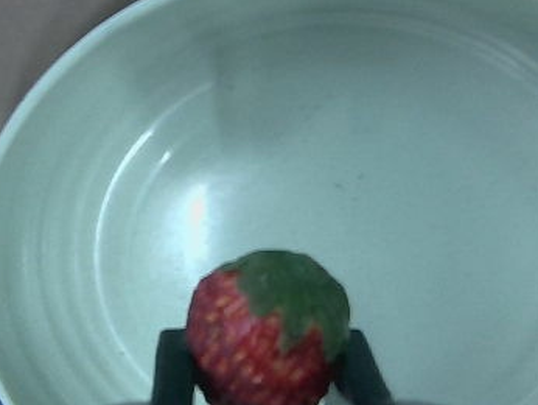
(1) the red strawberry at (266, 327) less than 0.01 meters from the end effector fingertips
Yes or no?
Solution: No
